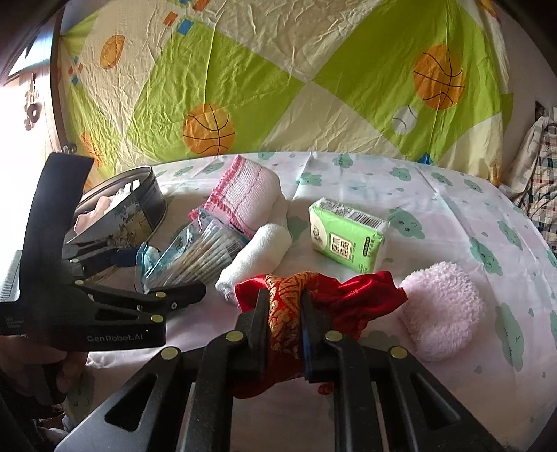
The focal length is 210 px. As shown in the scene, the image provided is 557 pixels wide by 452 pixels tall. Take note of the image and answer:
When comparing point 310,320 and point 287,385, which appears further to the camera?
point 287,385

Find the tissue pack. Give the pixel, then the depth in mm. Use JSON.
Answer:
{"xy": [348, 236], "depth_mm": 162}

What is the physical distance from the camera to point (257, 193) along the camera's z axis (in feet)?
0.72

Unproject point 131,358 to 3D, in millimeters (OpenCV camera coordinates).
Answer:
(-122, 98, 122)

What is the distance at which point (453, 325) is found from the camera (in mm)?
92

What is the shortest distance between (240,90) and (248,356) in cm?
48.0

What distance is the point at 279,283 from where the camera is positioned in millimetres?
110

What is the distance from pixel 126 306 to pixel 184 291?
0.05 metres

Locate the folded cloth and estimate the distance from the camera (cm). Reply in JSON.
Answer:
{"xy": [244, 195], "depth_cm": 20.8}

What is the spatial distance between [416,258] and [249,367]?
191mm

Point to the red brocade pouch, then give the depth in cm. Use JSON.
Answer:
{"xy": [320, 289], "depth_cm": 11.3}

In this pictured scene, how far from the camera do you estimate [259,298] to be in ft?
0.34

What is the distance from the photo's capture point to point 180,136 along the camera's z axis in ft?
1.54

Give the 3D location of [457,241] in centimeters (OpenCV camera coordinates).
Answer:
(21.1, 0.2, 19.2)

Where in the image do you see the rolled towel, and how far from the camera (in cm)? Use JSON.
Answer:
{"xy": [254, 257], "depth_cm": 16.2}

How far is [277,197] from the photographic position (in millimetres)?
249

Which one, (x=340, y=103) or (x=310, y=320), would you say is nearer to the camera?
(x=310, y=320)

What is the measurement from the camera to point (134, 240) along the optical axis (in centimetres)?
22.8

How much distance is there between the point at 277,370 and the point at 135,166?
753mm

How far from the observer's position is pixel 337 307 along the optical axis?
10.5 centimetres

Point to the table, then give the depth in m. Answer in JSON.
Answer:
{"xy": [435, 195], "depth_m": 0.279}

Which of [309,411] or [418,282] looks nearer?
[309,411]
